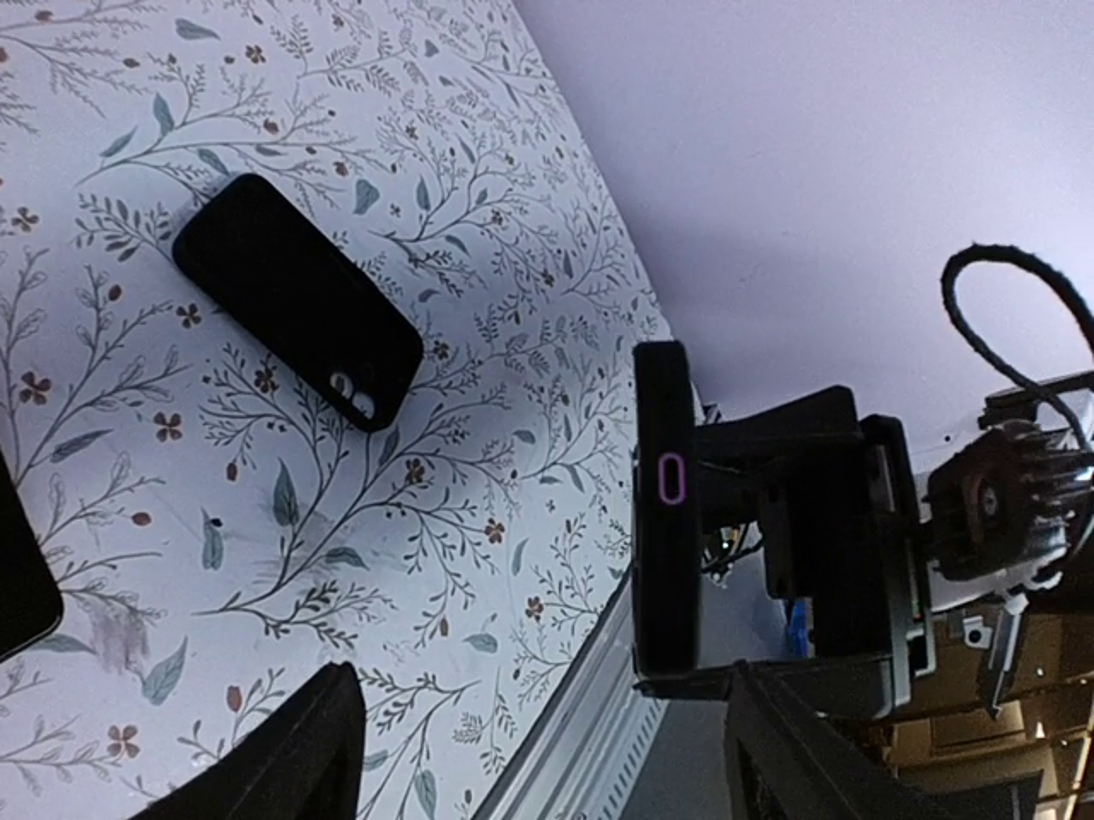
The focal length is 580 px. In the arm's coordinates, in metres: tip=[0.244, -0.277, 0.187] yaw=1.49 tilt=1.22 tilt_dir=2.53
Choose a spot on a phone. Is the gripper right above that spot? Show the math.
Phone: pixel (248, 248)
Spot straight below the gripper: (179, 658)
Error right in the picture ≈ -0.020 m (measured in the arm's xy plane; from this camera angle, the point appears right of the landing spot)
Error up in the picture ≈ 0.194 m
Picture right, in the arm's axes = (cos(yaw), sin(yaw)) = (cos(1.49), sin(1.49)) = (0.081, 0.997)
Picture up, in the arm's axes = (-sin(yaw), cos(yaw)) = (-0.997, 0.081)
Move = error right × picture right + error up × picture up = -0.020 × (0.081, 0.997) + 0.194 × (-0.997, 0.081) = (-0.195, -0.004) m
Target = tip + move = (0.244, -0.277) + (-0.195, -0.004) = (0.049, -0.281) m
Length of the move = √((-0.195)² + (-0.004)²) = 0.195 m
Lined up (within 0.02 m)? 0.195 ≥ 0.02, so no
